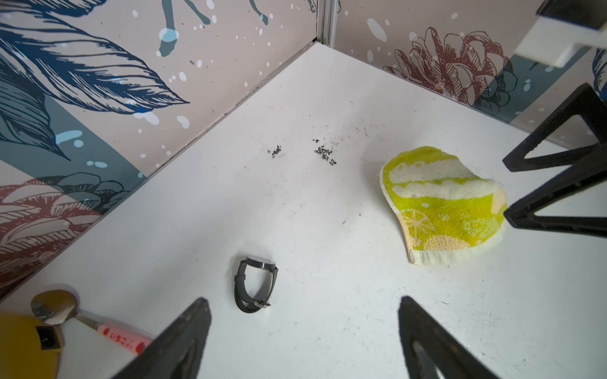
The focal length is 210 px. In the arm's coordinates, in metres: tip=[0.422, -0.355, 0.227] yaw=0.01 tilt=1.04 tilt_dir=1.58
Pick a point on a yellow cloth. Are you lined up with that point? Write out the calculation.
Yellow cloth: pixel (447, 206)
Going straight down, the gripper lands at: (304, 322)
Error right in the picture ≈ 0.178 m
Error up in the picture ≈ 0.111 m
Picture right, in the arm's axes = (cos(yaw), sin(yaw)) = (cos(0.01), sin(0.01)) = (1.000, 0.010)
Picture up, in the arm's axes = (-sin(yaw), cos(yaw)) = (-0.010, 1.000)
Move = error right × picture right + error up × picture up = 0.178 × (1.000, 0.010) + 0.111 × (-0.010, 1.000) = (0.177, 0.113) m
Goal = tip + move = (0.422, -0.355) + (0.177, 0.113) = (0.599, -0.242) m
Distance to move = √(0.177² + 0.113²) = 0.210 m
Lined up (within 0.02 m)? 0.210 ≥ 0.02, so no
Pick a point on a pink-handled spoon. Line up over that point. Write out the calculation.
Pink-handled spoon: pixel (53, 304)
Going straight down, the gripper lands at: (304, 322)
Error right in the picture ≈ -0.320 m
Error up in the picture ≈ 0.019 m
Picture right, in the arm's axes = (cos(yaw), sin(yaw)) = (cos(0.01), sin(0.01)) = (1.000, 0.010)
Picture up, in the arm's axes = (-sin(yaw), cos(yaw)) = (-0.010, 1.000)
Move = error right × picture right + error up × picture up = -0.320 × (1.000, 0.010) + 0.019 × (-0.010, 1.000) = (-0.320, 0.016) m
Goal = tip + move = (0.422, -0.355) + (-0.320, 0.016) = (0.102, -0.339) m
Distance to move = √((-0.320)² + 0.016²) = 0.320 m
Lined up before moving (within 0.02 m)? 0.320 ≥ 0.02, so no
